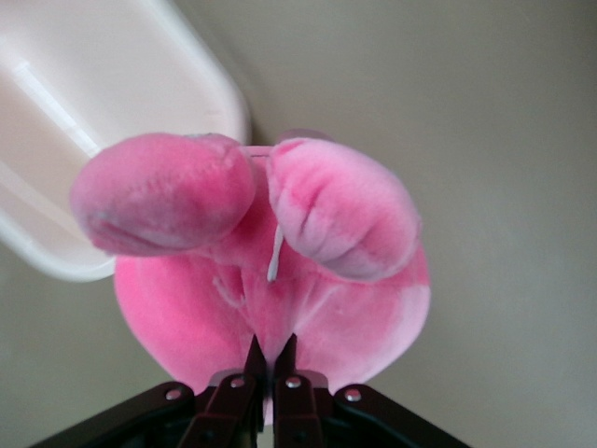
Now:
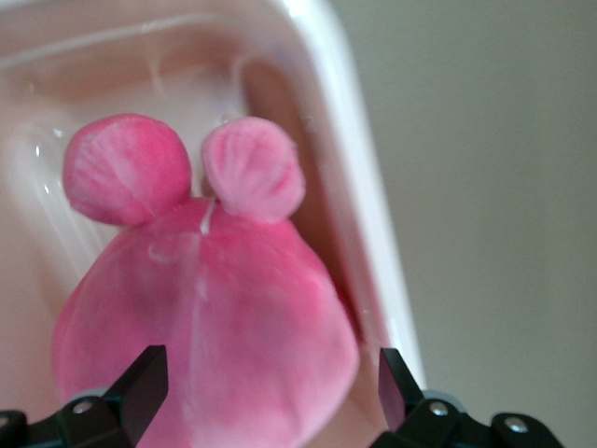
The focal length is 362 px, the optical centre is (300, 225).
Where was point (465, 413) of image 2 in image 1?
on the gripper
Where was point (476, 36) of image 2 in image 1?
out of view
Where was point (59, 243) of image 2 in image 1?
[29, 80]
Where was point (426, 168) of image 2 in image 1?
out of view
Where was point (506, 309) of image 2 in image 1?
[395, 24]
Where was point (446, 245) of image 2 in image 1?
out of view
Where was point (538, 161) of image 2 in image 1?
out of view
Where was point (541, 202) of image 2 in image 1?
out of view
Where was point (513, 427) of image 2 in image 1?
on the gripper
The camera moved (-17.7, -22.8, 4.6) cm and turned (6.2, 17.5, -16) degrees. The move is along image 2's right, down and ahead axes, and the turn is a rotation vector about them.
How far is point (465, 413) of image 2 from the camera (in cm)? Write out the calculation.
Same point in image 1: it moves with the camera, so can't triangulate
Depth ≈ 10.4 cm
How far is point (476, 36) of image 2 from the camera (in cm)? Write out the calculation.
Same point in image 1: out of view, so can't triangulate
Depth ≈ 28.1 cm
